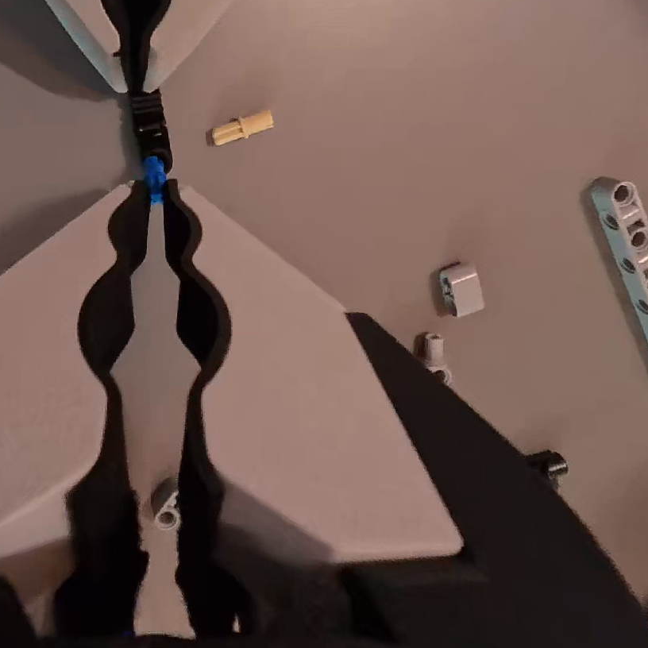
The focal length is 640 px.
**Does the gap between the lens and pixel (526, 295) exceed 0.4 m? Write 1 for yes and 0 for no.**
0

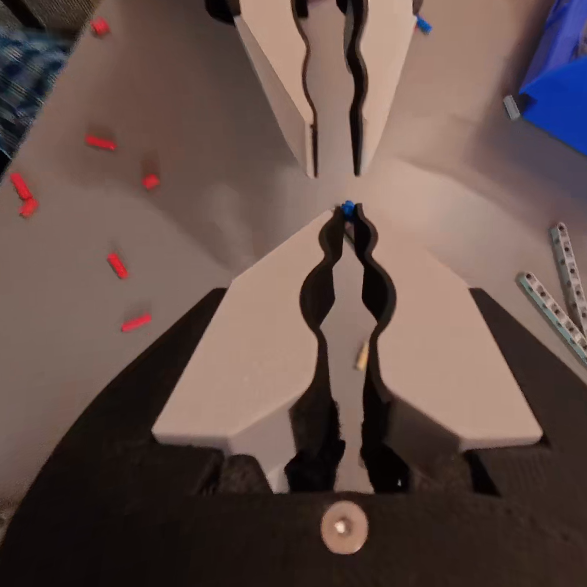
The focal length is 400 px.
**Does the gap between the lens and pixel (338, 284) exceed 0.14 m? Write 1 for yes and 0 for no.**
1

